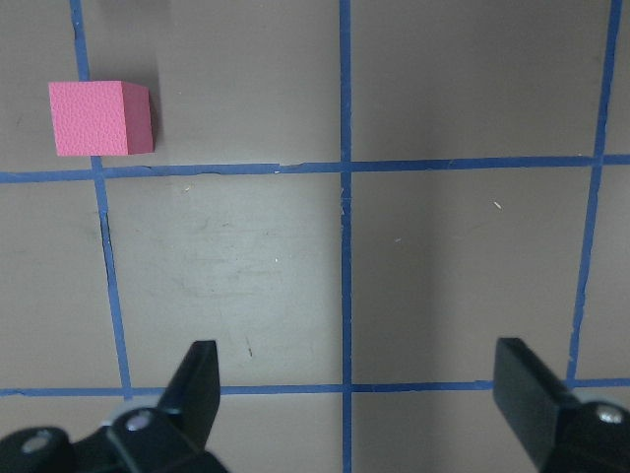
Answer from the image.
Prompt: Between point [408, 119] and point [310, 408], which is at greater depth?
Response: point [310, 408]

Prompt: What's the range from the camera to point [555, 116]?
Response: approximately 16.9 in

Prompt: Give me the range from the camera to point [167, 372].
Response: approximately 19.5 in

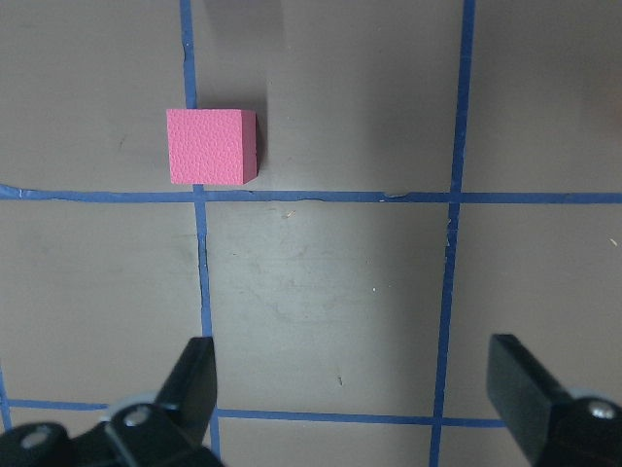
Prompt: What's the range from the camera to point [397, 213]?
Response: approximately 16.7 in

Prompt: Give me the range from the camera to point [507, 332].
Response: approximately 17.6 in

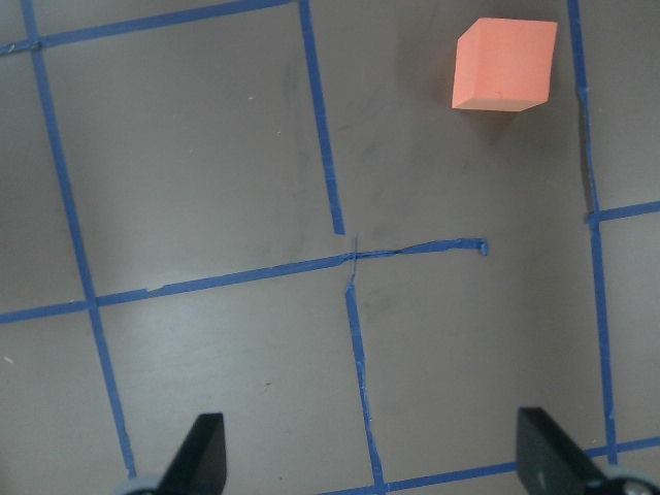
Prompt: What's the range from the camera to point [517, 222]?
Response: approximately 17.8 in

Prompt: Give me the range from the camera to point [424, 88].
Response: approximately 17.1 in

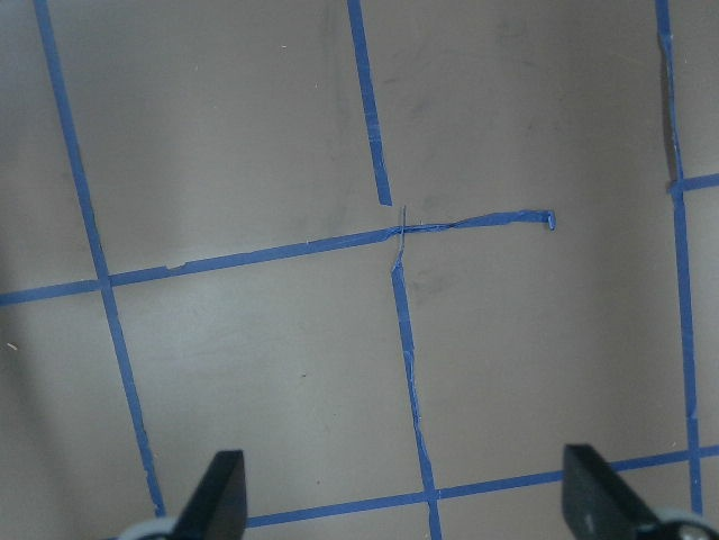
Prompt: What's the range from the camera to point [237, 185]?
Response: approximately 16.9 in

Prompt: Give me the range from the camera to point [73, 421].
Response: approximately 18.2 in

